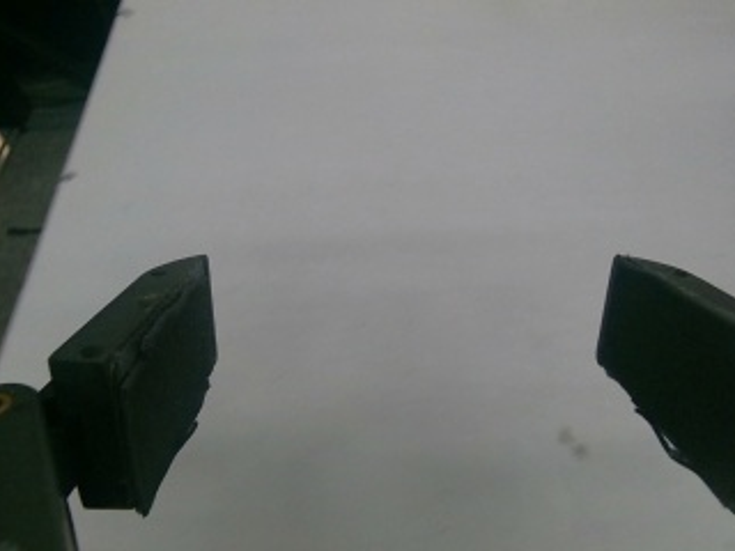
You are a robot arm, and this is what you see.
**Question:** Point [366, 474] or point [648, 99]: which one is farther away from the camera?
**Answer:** point [648, 99]

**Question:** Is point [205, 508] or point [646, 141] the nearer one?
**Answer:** point [205, 508]

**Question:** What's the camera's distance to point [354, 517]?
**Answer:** 119mm

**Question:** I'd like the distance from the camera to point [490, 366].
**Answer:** 143mm

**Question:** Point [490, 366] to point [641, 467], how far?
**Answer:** 44mm

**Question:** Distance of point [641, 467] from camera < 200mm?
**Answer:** yes

